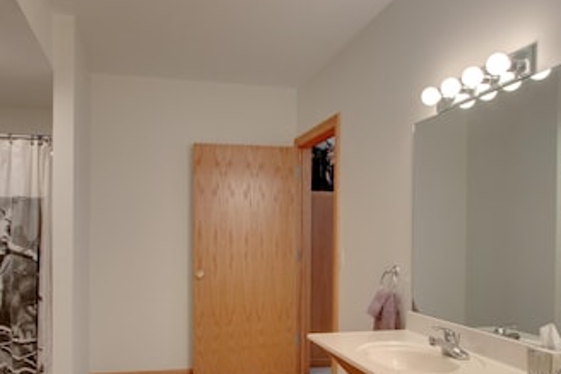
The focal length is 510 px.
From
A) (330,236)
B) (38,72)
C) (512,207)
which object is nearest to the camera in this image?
(512,207)

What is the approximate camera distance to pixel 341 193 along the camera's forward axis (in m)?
3.67

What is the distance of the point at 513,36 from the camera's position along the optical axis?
2039 millimetres

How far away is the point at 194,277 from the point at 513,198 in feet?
9.54

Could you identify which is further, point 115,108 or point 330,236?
point 330,236

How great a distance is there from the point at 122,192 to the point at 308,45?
6.41 ft

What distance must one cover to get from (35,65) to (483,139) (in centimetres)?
253

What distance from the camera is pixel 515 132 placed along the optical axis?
6.71 feet

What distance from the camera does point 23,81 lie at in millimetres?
3367

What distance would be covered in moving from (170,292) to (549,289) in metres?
3.24

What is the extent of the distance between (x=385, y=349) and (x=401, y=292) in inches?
21.4

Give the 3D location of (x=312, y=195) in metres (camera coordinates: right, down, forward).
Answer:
(0.31, 0.10, 5.04)

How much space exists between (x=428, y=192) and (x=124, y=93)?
2872mm

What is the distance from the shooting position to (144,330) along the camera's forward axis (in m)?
4.25

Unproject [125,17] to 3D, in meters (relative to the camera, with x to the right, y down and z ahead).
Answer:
(-0.96, -1.03, 3.23)

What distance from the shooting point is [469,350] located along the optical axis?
6.99 feet

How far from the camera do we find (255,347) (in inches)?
170

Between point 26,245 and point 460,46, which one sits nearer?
point 460,46

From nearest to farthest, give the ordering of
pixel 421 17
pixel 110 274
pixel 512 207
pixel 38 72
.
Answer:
pixel 512 207 → pixel 421 17 → pixel 38 72 → pixel 110 274

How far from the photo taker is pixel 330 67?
3.93m

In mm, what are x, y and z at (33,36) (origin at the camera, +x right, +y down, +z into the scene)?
(-1255, -754, 2640)

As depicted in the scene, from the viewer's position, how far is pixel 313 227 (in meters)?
5.05

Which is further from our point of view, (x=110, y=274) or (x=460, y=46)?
(x=110, y=274)
